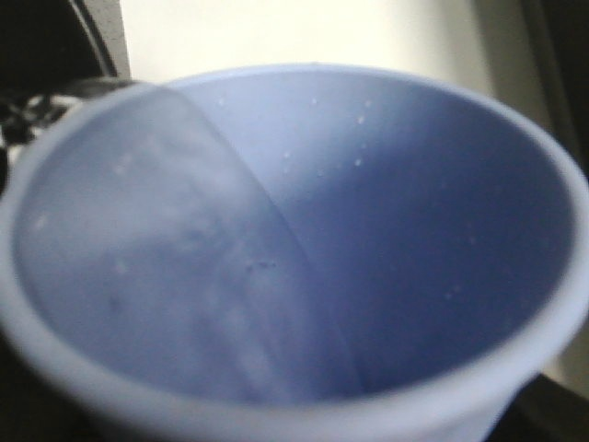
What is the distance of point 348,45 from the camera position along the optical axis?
13.46 inches

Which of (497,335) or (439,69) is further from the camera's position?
(439,69)

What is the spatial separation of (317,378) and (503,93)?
0.25 meters

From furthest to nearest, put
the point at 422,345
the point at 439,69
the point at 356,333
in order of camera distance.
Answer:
the point at 439,69, the point at 356,333, the point at 422,345

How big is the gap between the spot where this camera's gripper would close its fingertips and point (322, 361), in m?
0.02

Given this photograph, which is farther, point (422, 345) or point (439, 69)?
point (439, 69)

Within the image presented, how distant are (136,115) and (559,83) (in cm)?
21.7

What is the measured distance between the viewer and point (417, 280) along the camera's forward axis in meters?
0.11

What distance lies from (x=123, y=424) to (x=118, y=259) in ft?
0.14

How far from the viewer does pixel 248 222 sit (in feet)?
0.41

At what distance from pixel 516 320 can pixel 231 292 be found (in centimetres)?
6.9

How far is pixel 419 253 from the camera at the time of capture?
4.32 inches

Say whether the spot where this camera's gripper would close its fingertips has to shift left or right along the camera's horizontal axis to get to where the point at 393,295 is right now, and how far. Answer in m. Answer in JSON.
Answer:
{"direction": "right", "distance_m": 0.024}

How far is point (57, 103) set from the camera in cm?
13.4

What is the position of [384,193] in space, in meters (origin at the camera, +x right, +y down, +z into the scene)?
(0.022, -0.005, 0.117)

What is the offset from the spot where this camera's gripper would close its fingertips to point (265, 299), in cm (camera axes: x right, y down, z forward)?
(-1.0, -0.7, 1.0)

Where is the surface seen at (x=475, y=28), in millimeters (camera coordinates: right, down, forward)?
(120, -125, 309)

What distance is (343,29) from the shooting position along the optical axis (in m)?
0.34

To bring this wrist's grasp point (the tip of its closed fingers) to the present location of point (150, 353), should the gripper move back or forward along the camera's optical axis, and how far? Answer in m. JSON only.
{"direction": "back", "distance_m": 0.020}

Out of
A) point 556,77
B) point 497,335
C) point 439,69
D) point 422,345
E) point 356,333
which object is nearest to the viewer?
point 497,335

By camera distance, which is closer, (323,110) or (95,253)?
(95,253)

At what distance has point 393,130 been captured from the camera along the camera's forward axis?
112mm

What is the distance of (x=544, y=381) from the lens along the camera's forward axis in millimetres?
67

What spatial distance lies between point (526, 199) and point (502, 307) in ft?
0.07

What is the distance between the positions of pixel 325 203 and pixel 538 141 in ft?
0.20

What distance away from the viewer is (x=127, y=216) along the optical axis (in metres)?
0.10

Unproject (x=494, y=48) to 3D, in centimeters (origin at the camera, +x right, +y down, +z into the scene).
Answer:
(13.2, -10.9, 30.5)
